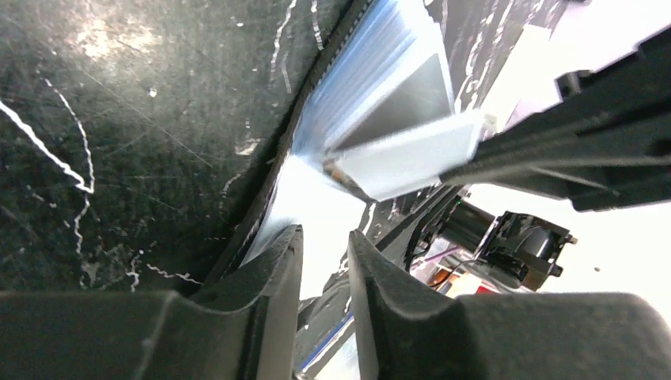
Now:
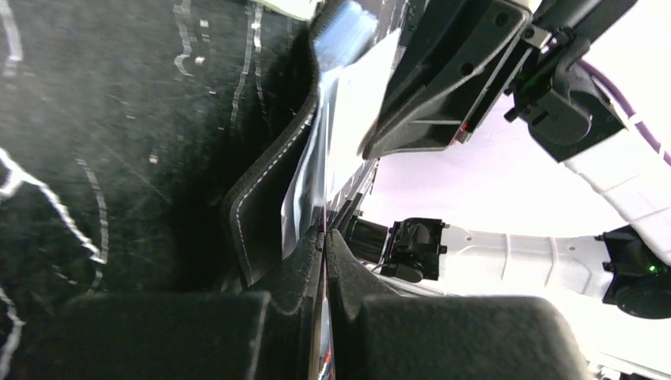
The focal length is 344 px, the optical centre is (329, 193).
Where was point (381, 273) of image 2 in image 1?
[473, 268]
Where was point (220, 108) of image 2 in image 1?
[254, 46]
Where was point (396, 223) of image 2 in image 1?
[508, 213]
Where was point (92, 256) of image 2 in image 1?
[78, 184]
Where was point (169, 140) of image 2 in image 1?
[176, 74]
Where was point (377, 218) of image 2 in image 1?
[491, 204]
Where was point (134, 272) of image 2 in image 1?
[135, 208]
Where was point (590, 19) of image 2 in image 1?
out of view
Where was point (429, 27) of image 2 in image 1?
moved
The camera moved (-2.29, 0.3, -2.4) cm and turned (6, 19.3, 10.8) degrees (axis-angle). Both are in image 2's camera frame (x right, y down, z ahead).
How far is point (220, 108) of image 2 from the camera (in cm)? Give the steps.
Match in image 1: (254, 46)
Lens distortion: small
Without the rotation = (254, 46) rotated by (-6, -19.3, -10.8) degrees = (96, 98)
Parallax in x = 96 - 220 = -124 px
Pixels from centre = 96 - 329 = -233 px
Depth = (focal length × move right - pixels from centre × move ahead) / parallax = (344 × (-2.29) - (-233) × (-2.4)) / (-124) = (-787.76 - 559.2) / (-124) = -1346.96 / (-124) = 10.9 cm
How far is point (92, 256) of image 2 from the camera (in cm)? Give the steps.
Match in image 1: (78, 184)
Lens distortion: small
Without the rotation = (78, 184) rotated by (-6, -19.3, -10.8) degrees = (-166, 306)
Parallax in x = -166 - 92 = -258 px
Pixels from centre = -166 - 329 = -495 px
Depth = (focal length × move right - pixels from centre × move ahead) / parallax = (344 × (-2.29) - (-495) × (-2.4)) / (-258) = (-787.76 - 1188) / (-258) = -1975.76 / (-258) = 7.7 cm
